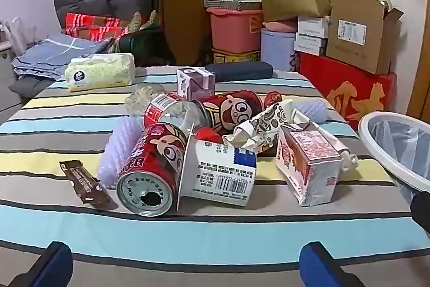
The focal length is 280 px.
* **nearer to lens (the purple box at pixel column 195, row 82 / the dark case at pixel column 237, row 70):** purple box
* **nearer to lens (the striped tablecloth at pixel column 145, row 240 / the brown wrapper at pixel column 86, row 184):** striped tablecloth
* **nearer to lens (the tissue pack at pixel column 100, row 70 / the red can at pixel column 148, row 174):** red can
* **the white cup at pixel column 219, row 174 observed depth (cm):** 21.7
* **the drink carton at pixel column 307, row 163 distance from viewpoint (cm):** 21.5
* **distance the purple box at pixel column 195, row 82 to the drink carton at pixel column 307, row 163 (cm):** 18.4
